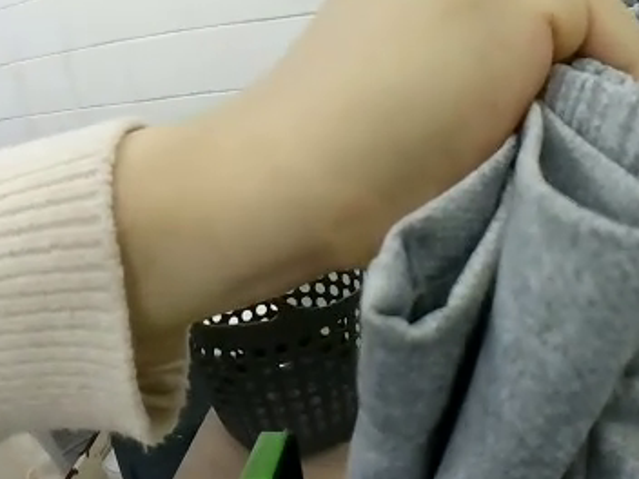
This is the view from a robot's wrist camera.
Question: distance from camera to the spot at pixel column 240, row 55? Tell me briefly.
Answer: In camera coordinates, the spot at pixel column 240, row 55 has a depth of 175 cm.

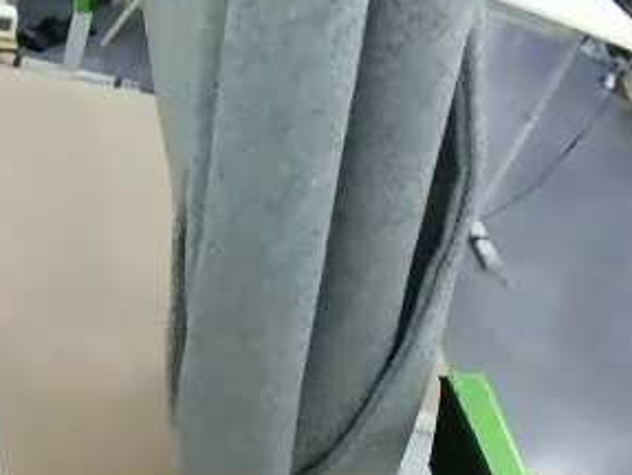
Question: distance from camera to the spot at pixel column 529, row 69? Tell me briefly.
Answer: In camera coordinates, the spot at pixel column 529, row 69 has a depth of 403 cm.

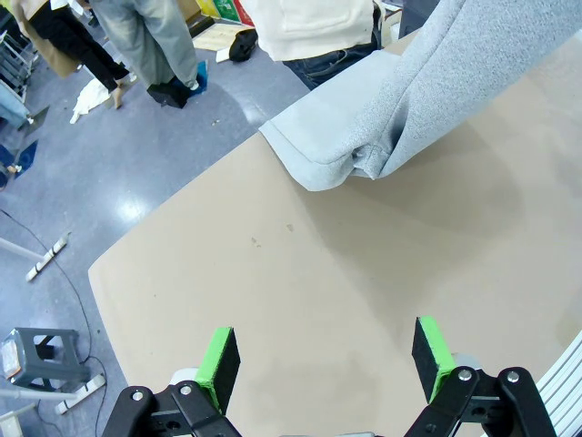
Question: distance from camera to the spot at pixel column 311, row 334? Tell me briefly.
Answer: In camera coordinates, the spot at pixel column 311, row 334 has a depth of 42 cm.

